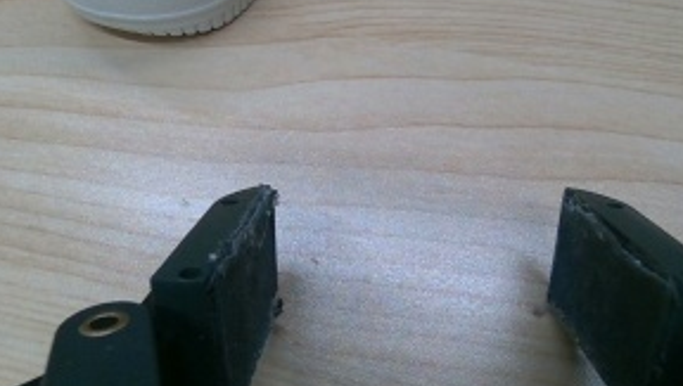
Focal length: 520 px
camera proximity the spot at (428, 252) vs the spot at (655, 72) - the spot at (428, 252)
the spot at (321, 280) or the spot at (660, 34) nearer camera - the spot at (321, 280)
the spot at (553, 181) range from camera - 11.8 cm
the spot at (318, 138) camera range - 12.7 cm
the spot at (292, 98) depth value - 13.4 cm
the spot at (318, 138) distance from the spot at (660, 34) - 10.1 cm
